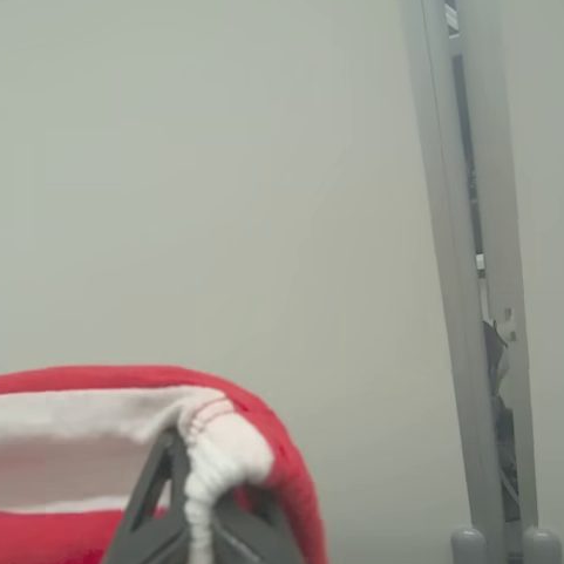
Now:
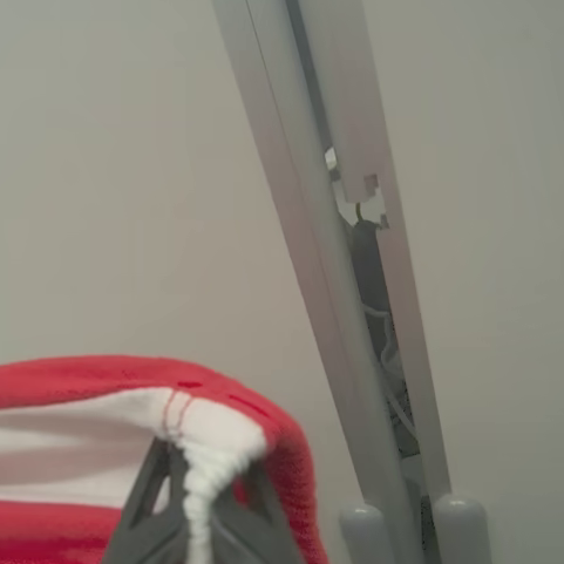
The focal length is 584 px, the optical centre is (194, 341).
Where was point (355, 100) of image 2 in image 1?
[502, 245]
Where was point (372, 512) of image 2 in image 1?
[477, 535]
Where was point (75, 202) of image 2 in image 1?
[303, 281]
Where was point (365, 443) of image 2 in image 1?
[477, 477]
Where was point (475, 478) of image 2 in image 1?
[557, 515]
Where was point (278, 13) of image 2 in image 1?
[461, 191]
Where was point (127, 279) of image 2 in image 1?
[325, 336]
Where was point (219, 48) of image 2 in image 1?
[422, 205]
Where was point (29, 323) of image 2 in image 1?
[243, 357]
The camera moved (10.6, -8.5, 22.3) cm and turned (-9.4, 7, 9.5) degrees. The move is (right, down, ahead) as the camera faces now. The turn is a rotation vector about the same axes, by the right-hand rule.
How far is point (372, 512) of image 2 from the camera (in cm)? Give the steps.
Same point in image 1: (477, 535)
Lens distortion: small
With the camera's turn undone = (477, 535) rotated by (9.4, -7, -9.5) degrees = (404, 388)
Parallax in y = 388 - 512 = -124 px
Pixels from centre = 388 - 341 = 47 px
Depth = (focal length × move down - pixels from centre × move ahead) / parallax = (584 × (-8.5) - 47 × 22.3) / (-124) = (-4964 - 1048.1) / (-124) = -6012.1 / (-124) = 48.5 cm
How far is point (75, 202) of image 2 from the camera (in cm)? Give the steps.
Same point in image 1: (303, 281)
Lens distortion: small
With the camera's turn undone = (303, 281) rotated by (9.4, -7, -9.5) degrees = (213, 172)
Parallax in x = 213 - 75 = 138 px
Pixels from centre = 213 - 194 = 19 px
Depth = (focal length × move right - pixels from centre × move ahead) / parallax = (584 × 10.6 - 19 × 22.3) / 138 = (6190.4 - 423.7) / 138 = 5766.7 / 138 = 41.8 cm
